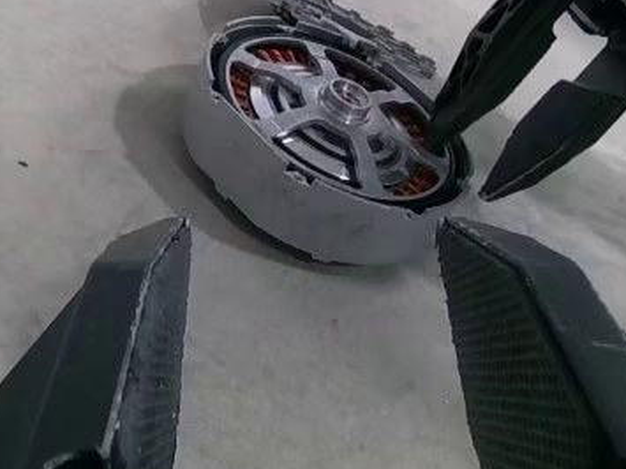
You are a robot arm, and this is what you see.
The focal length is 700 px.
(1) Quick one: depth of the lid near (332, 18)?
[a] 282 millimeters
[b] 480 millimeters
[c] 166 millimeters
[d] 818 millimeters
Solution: a
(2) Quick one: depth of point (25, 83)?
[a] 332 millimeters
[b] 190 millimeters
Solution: b
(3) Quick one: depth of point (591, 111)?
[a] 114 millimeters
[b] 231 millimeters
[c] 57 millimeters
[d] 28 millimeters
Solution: b
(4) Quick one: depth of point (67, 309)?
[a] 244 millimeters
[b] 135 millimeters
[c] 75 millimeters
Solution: c
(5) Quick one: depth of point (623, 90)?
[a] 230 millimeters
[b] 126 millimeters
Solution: a
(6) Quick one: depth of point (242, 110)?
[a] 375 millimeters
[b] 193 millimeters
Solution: b
